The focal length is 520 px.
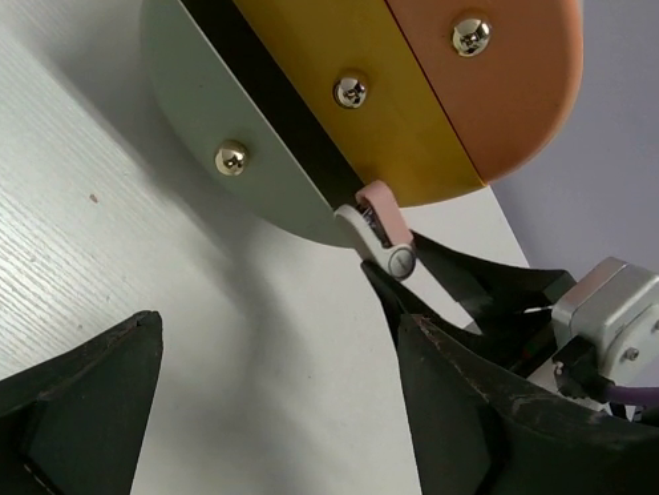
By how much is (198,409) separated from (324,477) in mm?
157

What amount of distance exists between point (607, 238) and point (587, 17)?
1.289 ft

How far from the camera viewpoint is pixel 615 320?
0.21 metres

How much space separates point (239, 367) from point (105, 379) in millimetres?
299

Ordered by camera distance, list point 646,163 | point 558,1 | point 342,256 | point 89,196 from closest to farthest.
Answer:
point 558,1
point 89,196
point 342,256
point 646,163

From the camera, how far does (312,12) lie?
0.945 ft

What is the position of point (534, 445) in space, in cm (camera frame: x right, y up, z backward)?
(2.5, -2.4, -6.5)

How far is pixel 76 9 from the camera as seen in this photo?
32.4 cm

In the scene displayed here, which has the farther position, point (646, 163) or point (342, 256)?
point (646, 163)

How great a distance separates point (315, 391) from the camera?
1.503 feet

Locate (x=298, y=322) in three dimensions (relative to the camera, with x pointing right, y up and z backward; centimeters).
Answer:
(-2.8, -6.5, -45.2)

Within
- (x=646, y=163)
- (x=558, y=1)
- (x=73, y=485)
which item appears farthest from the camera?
(x=646, y=163)

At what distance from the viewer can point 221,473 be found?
36.7cm

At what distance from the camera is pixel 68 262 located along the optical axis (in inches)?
11.81

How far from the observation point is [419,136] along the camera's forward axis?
1.094ft

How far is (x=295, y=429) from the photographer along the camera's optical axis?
0.43m

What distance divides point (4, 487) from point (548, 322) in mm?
261

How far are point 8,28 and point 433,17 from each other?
23.8cm

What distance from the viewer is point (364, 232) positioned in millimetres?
337

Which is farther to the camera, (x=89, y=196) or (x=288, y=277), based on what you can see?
(x=288, y=277)

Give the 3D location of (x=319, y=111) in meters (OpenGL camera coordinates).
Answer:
(-0.007, 0.087, -0.339)

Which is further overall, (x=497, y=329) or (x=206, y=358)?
(x=206, y=358)

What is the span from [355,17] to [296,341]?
26.6 cm
